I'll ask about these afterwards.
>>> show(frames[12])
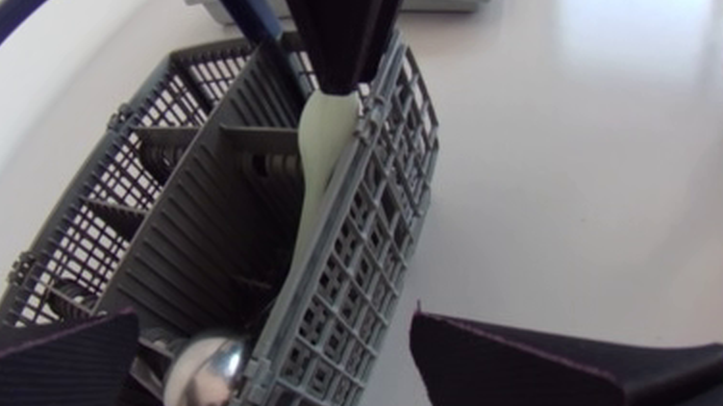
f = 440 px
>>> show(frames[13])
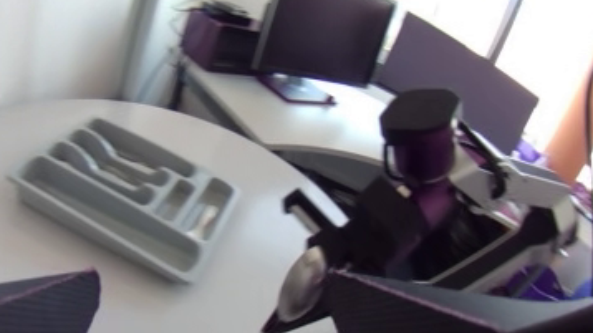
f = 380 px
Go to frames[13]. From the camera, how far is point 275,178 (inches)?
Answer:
About 36.1 in.
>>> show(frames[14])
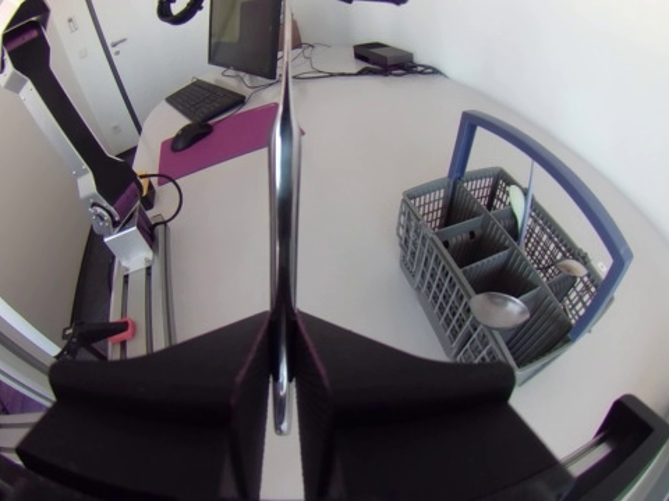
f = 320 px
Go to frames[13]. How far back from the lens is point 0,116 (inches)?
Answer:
I'd say 25.9 in.
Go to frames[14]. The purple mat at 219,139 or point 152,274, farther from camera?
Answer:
The purple mat at 219,139, I'd say.
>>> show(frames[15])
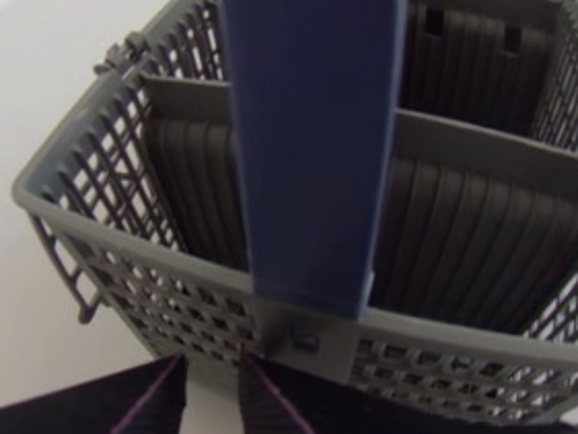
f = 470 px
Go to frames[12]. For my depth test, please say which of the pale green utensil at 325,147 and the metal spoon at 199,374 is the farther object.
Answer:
The pale green utensil, by depth.
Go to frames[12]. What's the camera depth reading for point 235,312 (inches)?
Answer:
It's roughly 8.2 in from the lens.
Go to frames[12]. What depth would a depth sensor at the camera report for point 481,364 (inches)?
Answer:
Estimated at 3.3 in.
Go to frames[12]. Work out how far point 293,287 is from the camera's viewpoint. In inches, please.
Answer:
5.0 in.
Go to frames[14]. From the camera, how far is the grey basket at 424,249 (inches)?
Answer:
Looks like 12.2 in.
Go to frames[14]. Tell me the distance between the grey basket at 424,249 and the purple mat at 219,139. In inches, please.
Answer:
Estimated: 23.9 in.
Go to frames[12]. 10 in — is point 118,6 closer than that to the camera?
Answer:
no
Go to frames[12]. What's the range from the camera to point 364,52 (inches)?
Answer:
Its depth is about 5.3 in.
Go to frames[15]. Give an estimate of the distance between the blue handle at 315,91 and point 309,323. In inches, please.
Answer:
Straight line: 2.1 in.
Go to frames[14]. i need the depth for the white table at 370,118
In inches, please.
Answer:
27.8 in from the camera.
